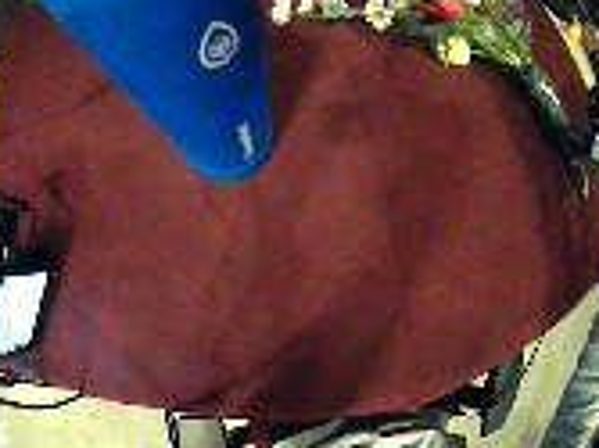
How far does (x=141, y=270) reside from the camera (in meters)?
0.281

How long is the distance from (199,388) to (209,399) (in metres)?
0.017

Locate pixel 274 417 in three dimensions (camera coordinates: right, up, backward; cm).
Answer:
(-1.5, -20.7, -26.5)

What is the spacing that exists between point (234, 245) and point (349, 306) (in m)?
0.127

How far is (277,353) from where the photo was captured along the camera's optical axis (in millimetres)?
270

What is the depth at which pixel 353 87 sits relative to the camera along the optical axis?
0.282 meters

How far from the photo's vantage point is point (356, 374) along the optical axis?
266 millimetres

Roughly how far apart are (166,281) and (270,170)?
6.49 inches

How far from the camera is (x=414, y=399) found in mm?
262

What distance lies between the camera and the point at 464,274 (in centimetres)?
26.7

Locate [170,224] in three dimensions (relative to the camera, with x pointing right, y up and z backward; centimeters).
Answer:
(-13.9, -0.1, -28.3)

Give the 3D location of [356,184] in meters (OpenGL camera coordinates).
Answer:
(0.057, 0.037, -0.276)

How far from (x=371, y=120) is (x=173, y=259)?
255 mm

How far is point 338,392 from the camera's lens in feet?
0.870

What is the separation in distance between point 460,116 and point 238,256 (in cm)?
27.6

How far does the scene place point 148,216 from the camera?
284mm

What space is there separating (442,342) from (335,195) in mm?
185

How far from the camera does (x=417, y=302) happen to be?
0.267 metres
